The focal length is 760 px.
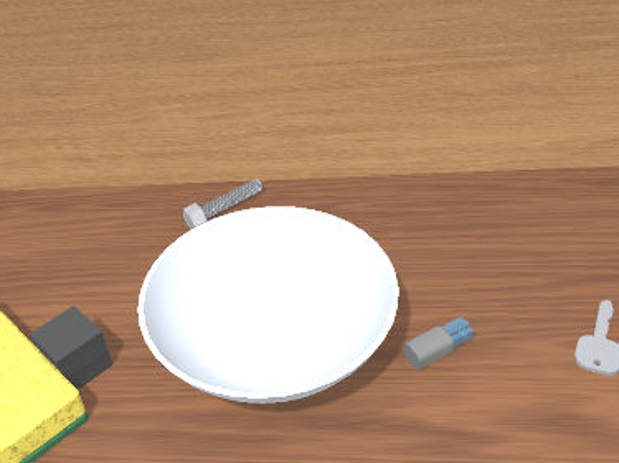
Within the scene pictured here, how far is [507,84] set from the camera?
2199 millimetres

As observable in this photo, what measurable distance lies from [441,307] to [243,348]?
121 millimetres

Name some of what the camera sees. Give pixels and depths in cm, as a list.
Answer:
- key [600, 346]: 43.3 cm
- bowl [268, 303]: 46.7 cm
- block [73, 346]: 41.5 cm
- plug [436, 343]: 42.6 cm
- bolt [220, 203]: 53.1 cm

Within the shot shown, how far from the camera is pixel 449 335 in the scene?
431 mm

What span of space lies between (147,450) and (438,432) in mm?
151

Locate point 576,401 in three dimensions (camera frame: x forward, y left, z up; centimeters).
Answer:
(41.1, -13.8, -8.8)

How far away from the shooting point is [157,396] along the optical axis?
424 millimetres

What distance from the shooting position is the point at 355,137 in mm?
2048

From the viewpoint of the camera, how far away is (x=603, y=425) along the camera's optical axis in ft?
1.309

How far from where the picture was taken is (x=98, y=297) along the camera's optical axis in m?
0.483

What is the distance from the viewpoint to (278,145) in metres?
2.040

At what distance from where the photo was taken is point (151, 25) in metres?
2.632

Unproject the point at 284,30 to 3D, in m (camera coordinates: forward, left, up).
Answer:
(2.537, 0.086, 0.678)
